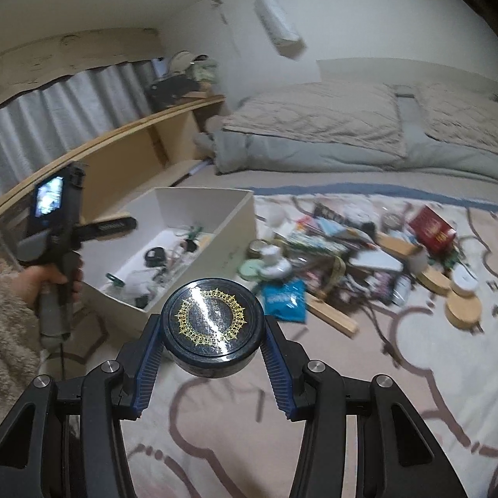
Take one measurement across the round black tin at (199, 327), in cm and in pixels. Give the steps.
True size ≈ 4.5 cm
Edge pixels: (162, 327), (263, 327)
Size in the image = 263 - 162 = 101 px
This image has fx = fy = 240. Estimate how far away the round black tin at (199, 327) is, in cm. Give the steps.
Depth = focal length · true size / size in the image = 240 · 4.5 / 101 = 10.7 cm
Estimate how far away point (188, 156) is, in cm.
113.9
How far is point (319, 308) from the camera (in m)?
0.297
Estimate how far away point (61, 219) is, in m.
0.229
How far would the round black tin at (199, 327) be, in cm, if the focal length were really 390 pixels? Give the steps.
Depth = focal length · true size / size in the image = 390 · 4.5 / 101 = 17.4 cm
